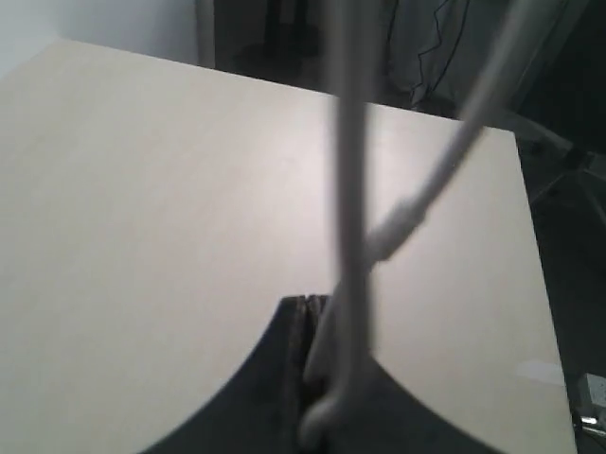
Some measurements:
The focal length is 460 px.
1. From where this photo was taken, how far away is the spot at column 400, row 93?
200.6 centimetres
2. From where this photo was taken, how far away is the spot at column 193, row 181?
53.4 centimetres
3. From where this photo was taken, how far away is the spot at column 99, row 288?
42.0 centimetres
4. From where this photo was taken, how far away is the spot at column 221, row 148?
58.2 centimetres
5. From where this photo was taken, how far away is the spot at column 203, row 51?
131.2 centimetres
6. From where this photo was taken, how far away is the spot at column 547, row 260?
151.6 centimetres
